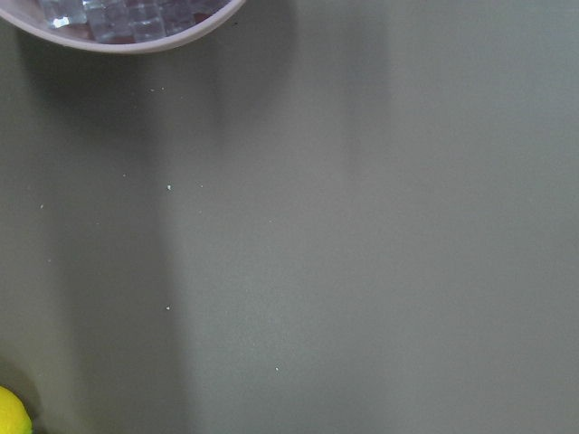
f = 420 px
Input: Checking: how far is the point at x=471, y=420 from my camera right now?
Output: About 367 millimeters.
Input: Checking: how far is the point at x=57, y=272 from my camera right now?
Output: About 327 millimeters.
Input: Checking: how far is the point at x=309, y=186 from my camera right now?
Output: About 330 millimeters.
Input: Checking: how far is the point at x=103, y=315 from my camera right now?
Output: About 334 millimeters.
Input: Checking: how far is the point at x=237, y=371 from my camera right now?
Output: About 347 millimeters.
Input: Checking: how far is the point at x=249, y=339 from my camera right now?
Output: About 344 millimeters.
